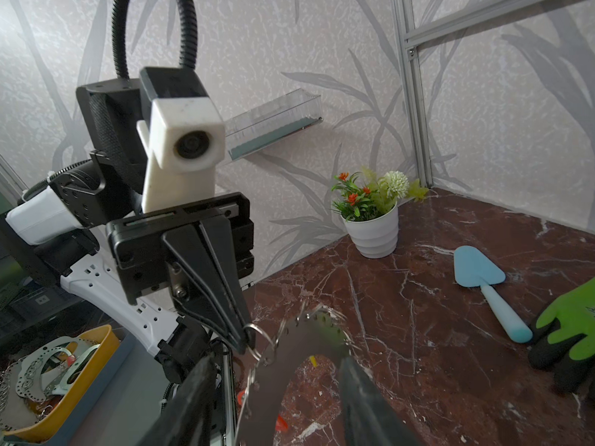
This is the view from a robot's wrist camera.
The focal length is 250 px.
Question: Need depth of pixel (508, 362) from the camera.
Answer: 0.380 meters.

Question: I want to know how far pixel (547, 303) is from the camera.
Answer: 0.421 meters.

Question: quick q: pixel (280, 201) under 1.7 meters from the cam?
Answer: Yes.

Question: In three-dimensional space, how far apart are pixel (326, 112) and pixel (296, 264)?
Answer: 0.411 meters.

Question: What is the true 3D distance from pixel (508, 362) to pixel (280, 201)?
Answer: 0.572 meters.

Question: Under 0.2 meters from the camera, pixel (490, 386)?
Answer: No.

